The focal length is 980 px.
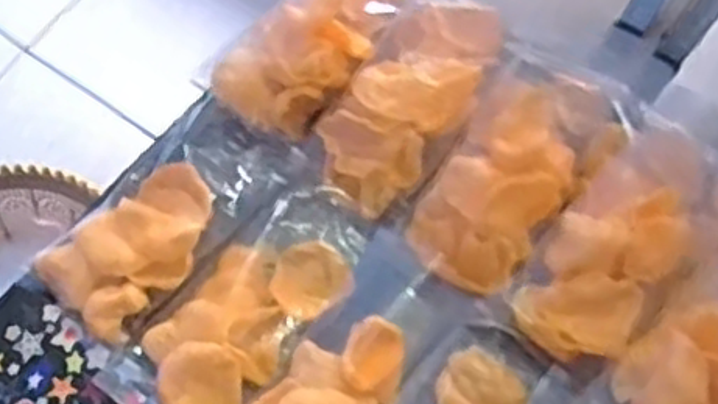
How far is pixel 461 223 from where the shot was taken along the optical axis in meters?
0.67

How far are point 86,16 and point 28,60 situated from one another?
0.356 ft

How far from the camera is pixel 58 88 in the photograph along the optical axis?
128.7 centimetres

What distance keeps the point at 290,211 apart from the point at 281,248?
27 mm

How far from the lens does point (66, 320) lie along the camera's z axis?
63.5cm

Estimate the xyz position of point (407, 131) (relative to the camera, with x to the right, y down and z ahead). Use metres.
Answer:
(0.033, -0.049, 0.687)

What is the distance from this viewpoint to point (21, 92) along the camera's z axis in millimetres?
1250

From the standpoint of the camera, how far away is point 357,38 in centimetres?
68.9

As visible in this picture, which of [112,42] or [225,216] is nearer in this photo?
[225,216]

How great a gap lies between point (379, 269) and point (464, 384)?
9.4cm

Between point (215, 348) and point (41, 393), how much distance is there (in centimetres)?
11.4

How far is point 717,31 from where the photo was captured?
4.417 ft

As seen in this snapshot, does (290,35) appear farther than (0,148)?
No

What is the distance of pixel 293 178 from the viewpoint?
68.8 cm

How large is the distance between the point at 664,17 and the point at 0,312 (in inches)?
39.14

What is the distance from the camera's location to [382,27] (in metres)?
0.72

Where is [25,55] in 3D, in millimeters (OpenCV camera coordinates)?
(-438, -191, 1243)

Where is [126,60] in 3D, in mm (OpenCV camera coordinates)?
(-330, -201, 1361)

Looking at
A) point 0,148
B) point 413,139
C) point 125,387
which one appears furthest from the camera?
point 0,148

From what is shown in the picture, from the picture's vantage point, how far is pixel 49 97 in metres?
1.28

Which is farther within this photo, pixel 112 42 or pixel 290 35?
pixel 112 42

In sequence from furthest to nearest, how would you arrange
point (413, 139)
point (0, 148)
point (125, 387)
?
point (0, 148) → point (413, 139) → point (125, 387)

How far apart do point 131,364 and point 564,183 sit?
0.31 meters
